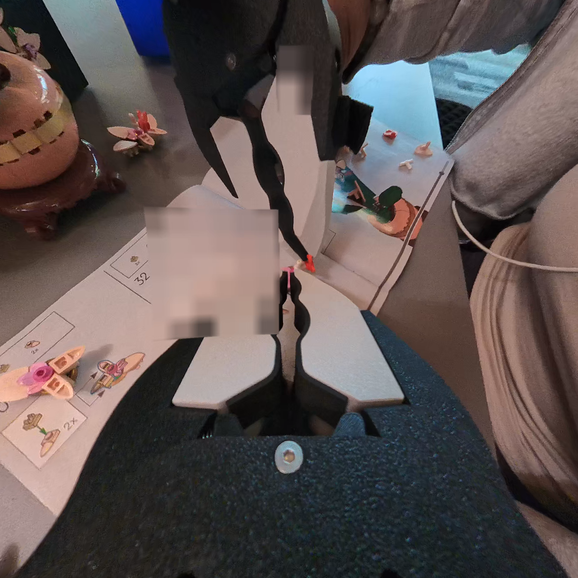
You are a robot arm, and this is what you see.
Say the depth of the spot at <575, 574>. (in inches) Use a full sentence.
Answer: The estimated depth of the spot at <575, 574> from the camera is 5.0 inches.
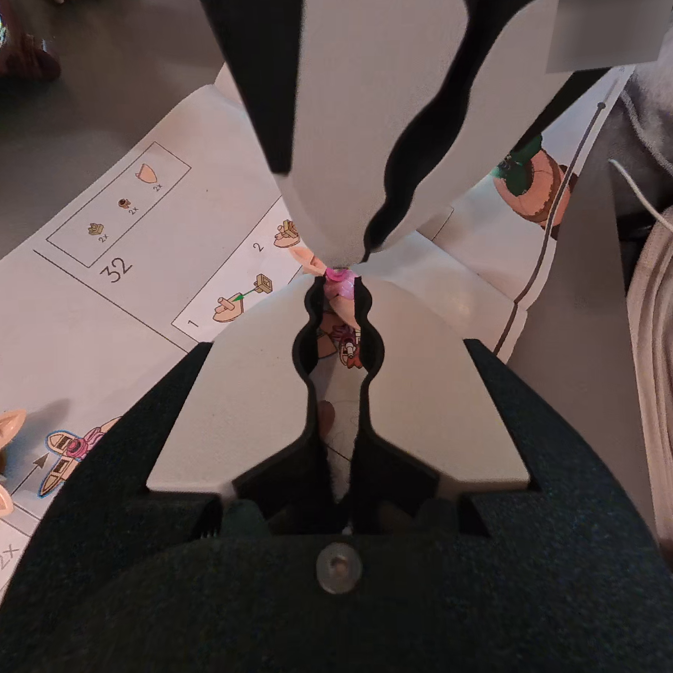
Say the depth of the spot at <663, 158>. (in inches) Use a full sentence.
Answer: The estimated depth of the spot at <663, 158> from the camera is 9.3 inches.
